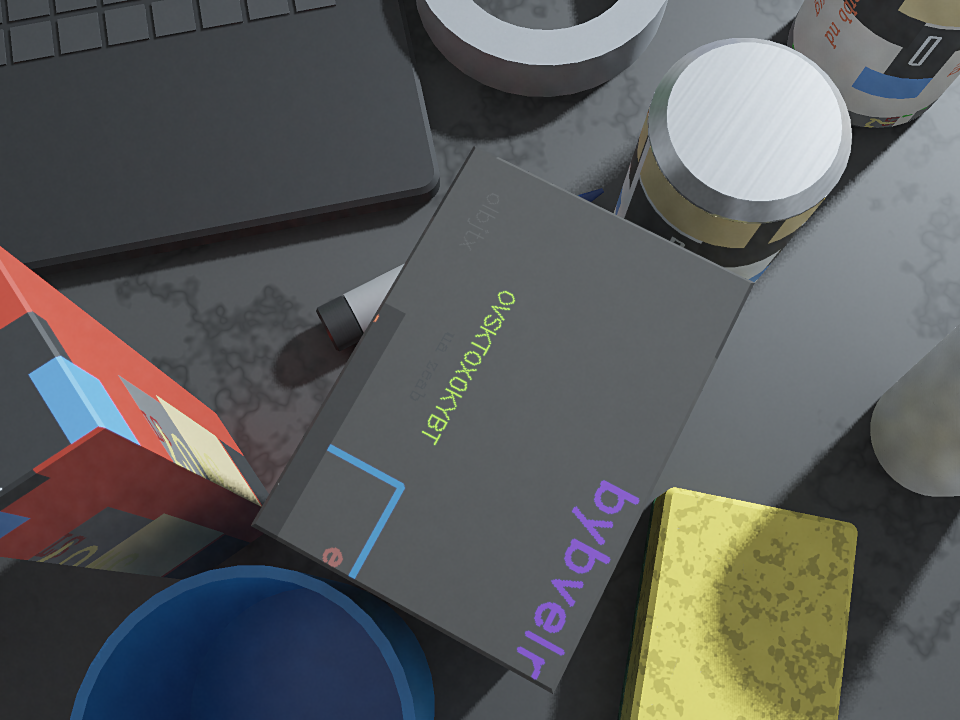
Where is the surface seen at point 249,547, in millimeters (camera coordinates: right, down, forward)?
(-84, 68, 359)

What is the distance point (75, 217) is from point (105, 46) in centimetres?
7.4

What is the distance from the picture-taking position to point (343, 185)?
1.252ft

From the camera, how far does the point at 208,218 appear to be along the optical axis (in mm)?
378

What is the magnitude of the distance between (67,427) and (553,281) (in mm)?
101

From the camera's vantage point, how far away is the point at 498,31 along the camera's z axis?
0.385 m

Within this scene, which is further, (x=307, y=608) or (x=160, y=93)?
(x=160, y=93)

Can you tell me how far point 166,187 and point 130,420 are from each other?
19.2cm

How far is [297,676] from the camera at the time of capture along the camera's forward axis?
0.344 m

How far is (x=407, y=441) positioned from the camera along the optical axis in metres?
0.203

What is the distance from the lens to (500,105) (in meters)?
0.403

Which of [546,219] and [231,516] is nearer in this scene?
[546,219]

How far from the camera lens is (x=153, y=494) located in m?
0.239

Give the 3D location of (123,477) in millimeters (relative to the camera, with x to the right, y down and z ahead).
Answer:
(-78, 26, 216)

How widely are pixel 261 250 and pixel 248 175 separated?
2.9 centimetres

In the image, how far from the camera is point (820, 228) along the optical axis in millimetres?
390

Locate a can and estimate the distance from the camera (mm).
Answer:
(737,152), 252 mm

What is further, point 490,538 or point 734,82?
point 734,82
